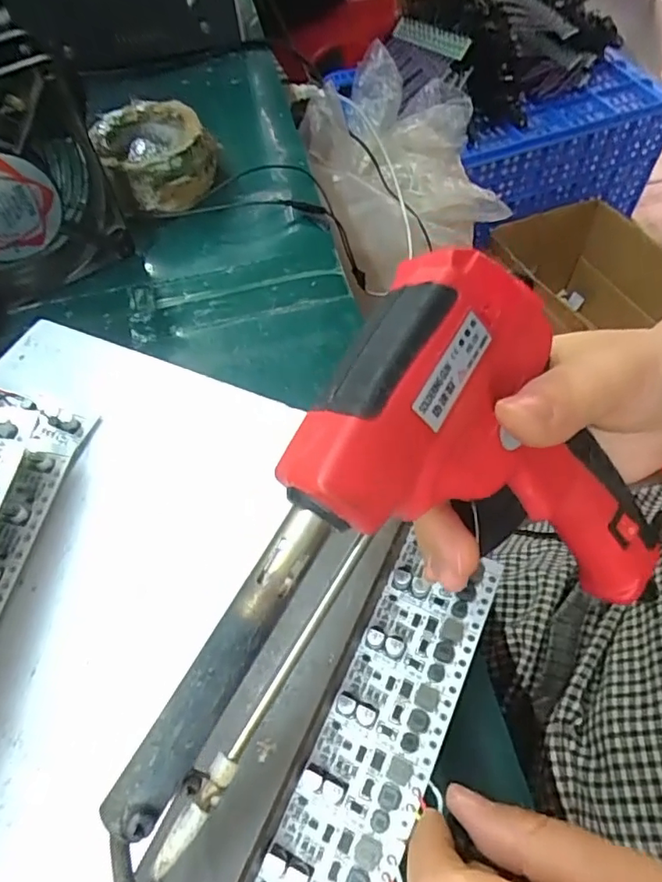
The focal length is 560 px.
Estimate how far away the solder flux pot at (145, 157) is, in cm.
40.0
